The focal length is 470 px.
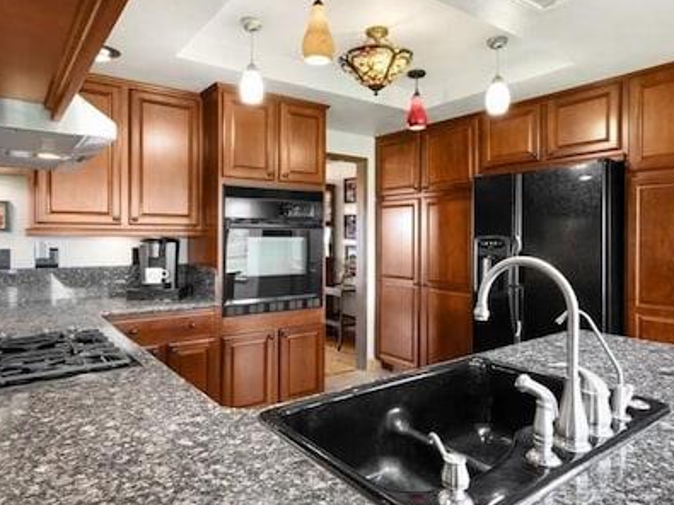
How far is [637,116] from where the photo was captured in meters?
2.64

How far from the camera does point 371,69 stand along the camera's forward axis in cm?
228

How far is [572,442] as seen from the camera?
874 millimetres

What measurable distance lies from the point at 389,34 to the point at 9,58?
1.97 metres

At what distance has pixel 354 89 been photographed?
3.14 meters

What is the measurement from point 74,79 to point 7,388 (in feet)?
2.67

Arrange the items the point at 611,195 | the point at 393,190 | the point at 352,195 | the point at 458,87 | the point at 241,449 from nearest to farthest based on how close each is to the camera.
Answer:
the point at 241,449, the point at 611,195, the point at 458,87, the point at 393,190, the point at 352,195

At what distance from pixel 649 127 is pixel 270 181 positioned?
2.24m

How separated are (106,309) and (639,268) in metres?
2.90

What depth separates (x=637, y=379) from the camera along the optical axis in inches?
51.5

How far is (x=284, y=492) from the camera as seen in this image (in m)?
0.68

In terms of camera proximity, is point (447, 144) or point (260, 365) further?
point (447, 144)

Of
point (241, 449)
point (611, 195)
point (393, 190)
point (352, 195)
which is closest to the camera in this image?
point (241, 449)

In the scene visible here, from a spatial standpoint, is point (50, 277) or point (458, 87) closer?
point (50, 277)

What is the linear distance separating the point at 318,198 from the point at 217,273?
2.90ft

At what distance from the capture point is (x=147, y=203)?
2892 mm

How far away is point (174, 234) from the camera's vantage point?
10.2ft

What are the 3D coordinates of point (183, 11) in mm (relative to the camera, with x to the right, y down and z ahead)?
(-661, -1040, 1964)

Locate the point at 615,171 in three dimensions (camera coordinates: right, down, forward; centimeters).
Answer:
(158, -46, 266)

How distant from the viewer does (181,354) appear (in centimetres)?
268

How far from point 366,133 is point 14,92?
3172 mm

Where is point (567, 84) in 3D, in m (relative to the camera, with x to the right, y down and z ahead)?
(1.42, -1.05, 2.88)
